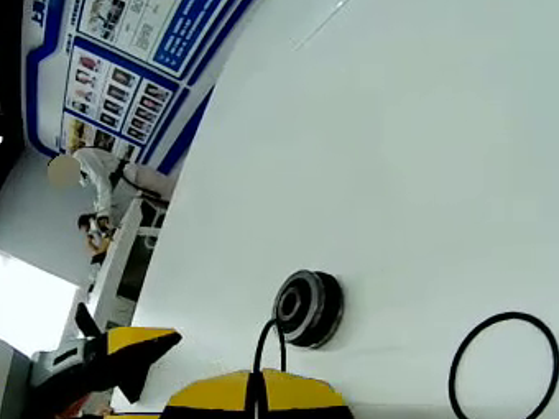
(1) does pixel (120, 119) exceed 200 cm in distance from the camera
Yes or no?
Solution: yes
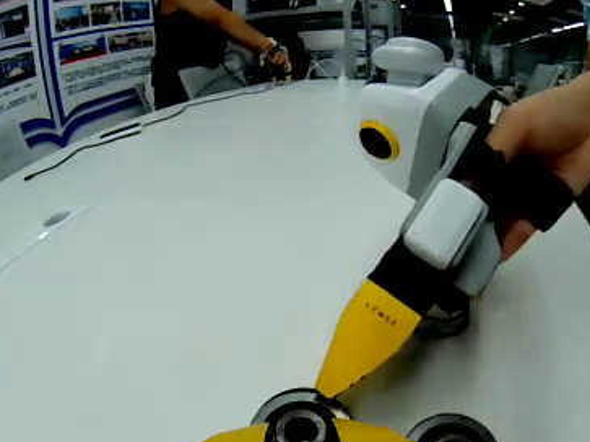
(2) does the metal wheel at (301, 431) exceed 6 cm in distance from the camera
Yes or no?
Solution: yes
